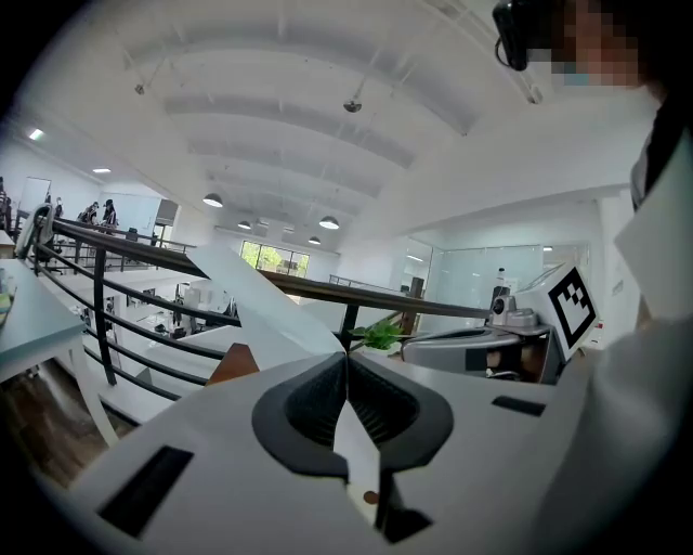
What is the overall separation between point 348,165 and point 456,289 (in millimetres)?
3984

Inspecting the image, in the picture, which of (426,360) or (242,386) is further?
(426,360)

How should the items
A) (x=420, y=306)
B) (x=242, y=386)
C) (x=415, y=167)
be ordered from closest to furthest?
1. (x=242, y=386)
2. (x=420, y=306)
3. (x=415, y=167)

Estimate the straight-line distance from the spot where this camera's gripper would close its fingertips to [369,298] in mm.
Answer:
643

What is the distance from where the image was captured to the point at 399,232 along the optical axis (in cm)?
328.2

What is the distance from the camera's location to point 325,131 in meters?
2.43

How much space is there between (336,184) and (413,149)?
6.569 feet

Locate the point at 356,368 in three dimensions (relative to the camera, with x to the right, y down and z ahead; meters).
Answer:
(0.007, 0.057, 0.093)

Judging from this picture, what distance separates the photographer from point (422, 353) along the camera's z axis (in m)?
0.13

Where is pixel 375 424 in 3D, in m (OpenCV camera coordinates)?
(0.017, 0.084, 0.073)

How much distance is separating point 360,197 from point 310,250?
8.593ft

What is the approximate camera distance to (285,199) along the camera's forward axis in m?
4.67

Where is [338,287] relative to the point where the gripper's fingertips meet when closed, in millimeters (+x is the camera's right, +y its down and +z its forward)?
(-39, 0, 590)

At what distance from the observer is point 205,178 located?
10.946ft

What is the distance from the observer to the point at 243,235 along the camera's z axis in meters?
5.36

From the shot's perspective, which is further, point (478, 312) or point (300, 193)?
point (300, 193)

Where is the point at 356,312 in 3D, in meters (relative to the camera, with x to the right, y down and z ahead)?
(0.052, 0.173, 0.744)

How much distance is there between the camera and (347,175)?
3.50m

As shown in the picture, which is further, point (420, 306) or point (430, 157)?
point (430, 157)

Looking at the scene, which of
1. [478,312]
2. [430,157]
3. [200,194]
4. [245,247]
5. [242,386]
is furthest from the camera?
[245,247]

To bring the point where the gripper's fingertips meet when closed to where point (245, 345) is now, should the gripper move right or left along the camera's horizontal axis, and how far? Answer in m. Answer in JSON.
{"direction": "left", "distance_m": 0.383}

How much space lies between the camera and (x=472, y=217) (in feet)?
6.03

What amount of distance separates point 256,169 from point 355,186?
261.4 cm

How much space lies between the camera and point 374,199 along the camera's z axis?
421.0 cm

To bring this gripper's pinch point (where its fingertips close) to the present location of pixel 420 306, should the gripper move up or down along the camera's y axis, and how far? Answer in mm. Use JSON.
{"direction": "down", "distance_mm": 117}

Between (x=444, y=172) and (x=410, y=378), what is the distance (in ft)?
10.53

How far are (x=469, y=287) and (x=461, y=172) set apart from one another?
2713 mm
